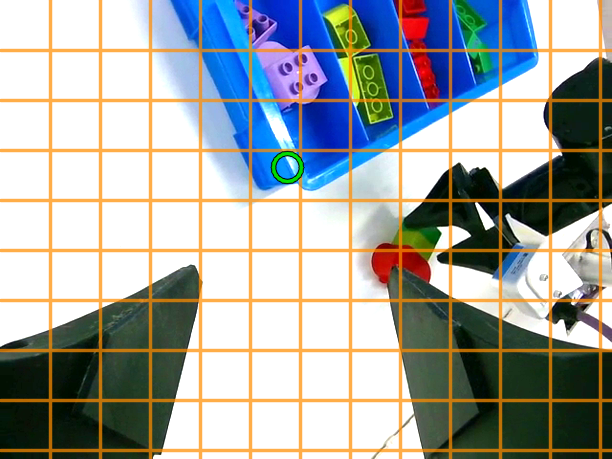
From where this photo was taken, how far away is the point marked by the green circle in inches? 10.4
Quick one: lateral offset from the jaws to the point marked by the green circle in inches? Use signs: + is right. -0.3
